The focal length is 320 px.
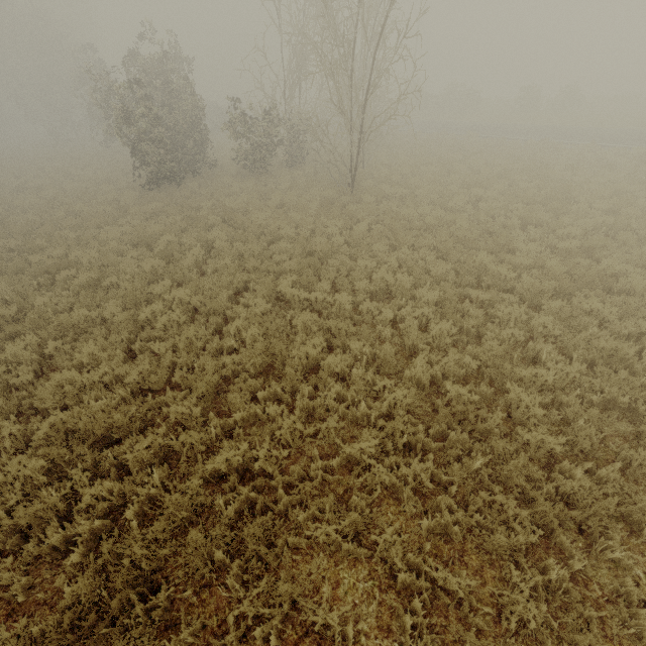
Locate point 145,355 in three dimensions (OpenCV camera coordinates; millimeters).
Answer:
(-3839, 711, 7000)

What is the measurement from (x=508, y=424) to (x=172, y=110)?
70.0 ft

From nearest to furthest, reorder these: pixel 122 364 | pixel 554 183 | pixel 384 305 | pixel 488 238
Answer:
pixel 122 364
pixel 384 305
pixel 488 238
pixel 554 183

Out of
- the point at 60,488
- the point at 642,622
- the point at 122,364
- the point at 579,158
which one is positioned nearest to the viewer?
the point at 642,622

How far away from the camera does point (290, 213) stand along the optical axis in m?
13.5

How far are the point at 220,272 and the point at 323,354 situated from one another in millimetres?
4780

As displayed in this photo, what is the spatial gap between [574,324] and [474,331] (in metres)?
1.99

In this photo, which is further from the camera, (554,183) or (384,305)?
(554,183)

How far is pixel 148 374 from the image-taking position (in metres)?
6.37

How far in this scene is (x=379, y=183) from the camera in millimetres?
16047

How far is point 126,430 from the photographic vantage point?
5.39 meters

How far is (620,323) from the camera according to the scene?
6.66m

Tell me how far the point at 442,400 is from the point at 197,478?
4.06 metres

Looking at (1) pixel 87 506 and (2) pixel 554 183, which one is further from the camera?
(2) pixel 554 183

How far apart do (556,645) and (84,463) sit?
6256 mm

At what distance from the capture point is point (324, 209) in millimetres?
13047

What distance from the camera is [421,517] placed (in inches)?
170

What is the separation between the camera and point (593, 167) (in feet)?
55.0

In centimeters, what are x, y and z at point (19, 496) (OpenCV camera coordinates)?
(-417, 238, 445)

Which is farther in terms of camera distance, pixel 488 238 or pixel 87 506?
pixel 488 238

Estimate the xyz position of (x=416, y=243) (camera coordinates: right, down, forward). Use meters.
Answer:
(2.99, -2.54, 10.35)
